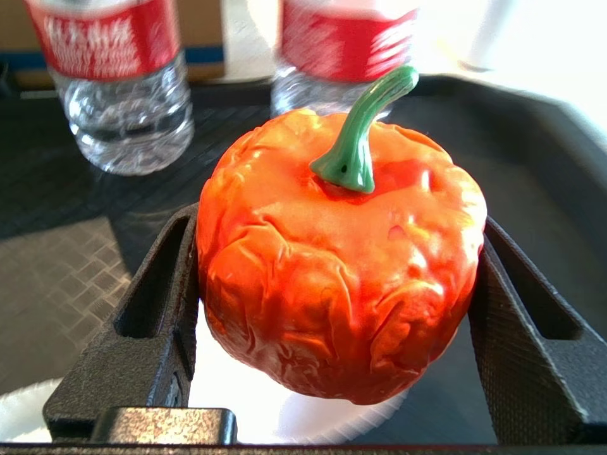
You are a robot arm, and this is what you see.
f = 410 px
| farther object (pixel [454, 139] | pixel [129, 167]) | pixel [454, 139] |
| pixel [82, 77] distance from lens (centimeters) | 22.0 |
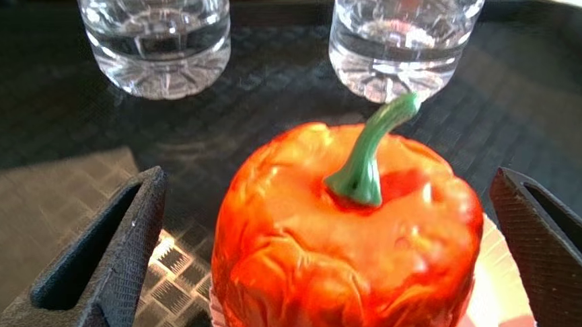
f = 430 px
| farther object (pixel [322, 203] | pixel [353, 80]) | pixel [353, 80] |
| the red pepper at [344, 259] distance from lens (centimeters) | 9.9 |
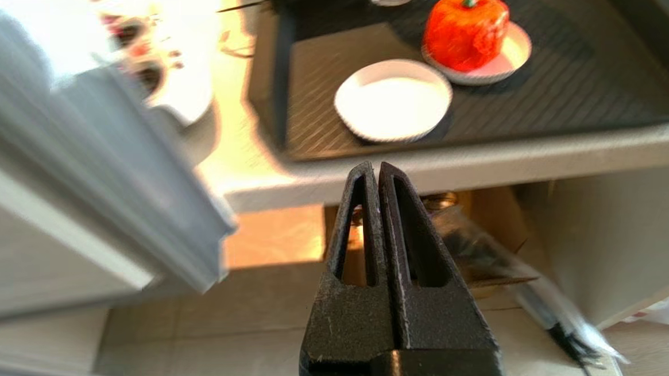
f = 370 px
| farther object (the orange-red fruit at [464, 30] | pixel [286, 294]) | pixel [286, 294] |
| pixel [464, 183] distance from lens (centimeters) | 35.1 |
